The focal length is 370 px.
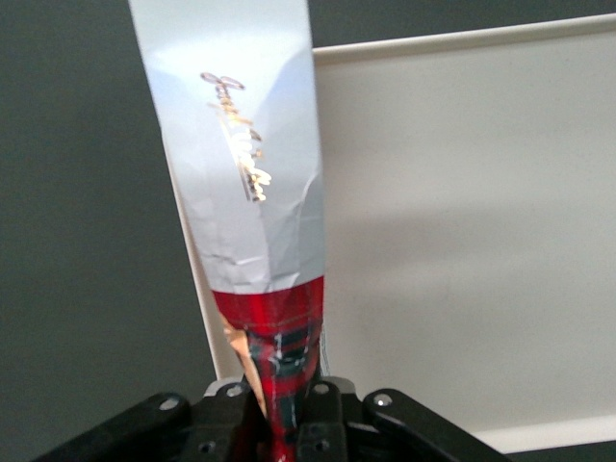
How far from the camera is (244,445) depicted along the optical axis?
0.098 metres

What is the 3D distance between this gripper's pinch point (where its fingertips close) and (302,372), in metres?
0.057

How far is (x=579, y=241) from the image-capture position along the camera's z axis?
8.94 inches

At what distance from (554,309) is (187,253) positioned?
0.771 ft

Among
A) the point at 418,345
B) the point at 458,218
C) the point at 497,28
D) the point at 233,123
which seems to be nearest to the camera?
the point at 233,123

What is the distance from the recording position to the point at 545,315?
0.792 feet

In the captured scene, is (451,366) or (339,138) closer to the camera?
(339,138)

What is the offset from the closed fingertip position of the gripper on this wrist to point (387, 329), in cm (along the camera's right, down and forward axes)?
(6.1, 0.8, 7.6)

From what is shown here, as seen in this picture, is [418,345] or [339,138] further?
[418,345]

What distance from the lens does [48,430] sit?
251mm

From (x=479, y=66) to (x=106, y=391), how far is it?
29.8 centimetres

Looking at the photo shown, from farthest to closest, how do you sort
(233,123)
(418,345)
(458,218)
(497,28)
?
(418,345)
(458,218)
(497,28)
(233,123)

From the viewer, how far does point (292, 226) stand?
100 millimetres

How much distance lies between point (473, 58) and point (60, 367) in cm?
30.6

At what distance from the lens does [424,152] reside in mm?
207

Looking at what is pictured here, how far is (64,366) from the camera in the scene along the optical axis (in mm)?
237

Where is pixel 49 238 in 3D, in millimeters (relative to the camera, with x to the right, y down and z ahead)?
(-150, 1, 213)

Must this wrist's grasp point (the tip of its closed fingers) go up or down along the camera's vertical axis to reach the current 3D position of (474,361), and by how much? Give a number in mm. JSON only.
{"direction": "down", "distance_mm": 32}

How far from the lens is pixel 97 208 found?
0.685 feet

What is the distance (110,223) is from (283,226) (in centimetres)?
15.5

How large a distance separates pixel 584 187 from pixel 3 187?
32.9 centimetres

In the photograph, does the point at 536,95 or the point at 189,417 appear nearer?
the point at 189,417

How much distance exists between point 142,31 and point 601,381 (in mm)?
332

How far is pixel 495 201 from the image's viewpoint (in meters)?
0.217

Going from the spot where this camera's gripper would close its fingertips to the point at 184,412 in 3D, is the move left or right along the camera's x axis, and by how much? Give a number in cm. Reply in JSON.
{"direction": "left", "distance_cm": 2.4}

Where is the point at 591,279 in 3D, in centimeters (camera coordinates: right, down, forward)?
(17.8, 2.8, 23.5)

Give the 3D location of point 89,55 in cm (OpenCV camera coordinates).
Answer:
(-11.1, -9.1, 18.6)
